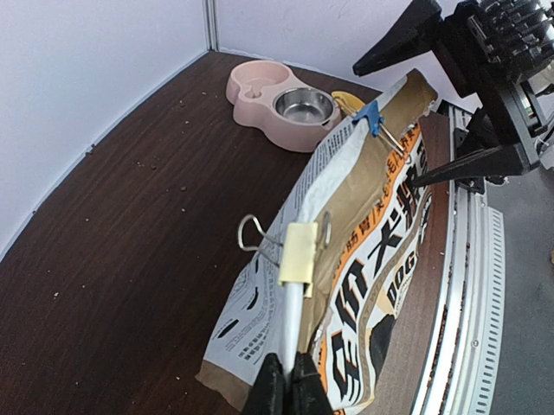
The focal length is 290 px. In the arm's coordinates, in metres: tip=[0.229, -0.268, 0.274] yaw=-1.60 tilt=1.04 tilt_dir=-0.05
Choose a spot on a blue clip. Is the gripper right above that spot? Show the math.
Blue clip: at (370, 111)
Going straight down, the gripper lands at: (281, 389)
Error right in the picture ≈ 0.051 m
Error up in the picture ≈ 0.140 m
Picture right, in the arm's axes = (cos(yaw), sin(yaw)) = (cos(-1.60), sin(-1.60)) = (-0.029, -1.000)
Picture up, in the arm's axes = (-sin(yaw), cos(yaw)) = (1.000, -0.029)
Move = error right × picture right + error up × picture up = 0.051 × (-0.029, -1.000) + 0.140 × (1.000, -0.029) = (0.139, -0.055) m
Target = tip + move = (0.229, -0.268) + (0.139, -0.055) = (0.368, -0.323) m
Length of the move = √(0.139² + (-0.055)²) = 0.149 m
Lined up (within 0.02 m)? 0.149 ≥ 0.02, so no
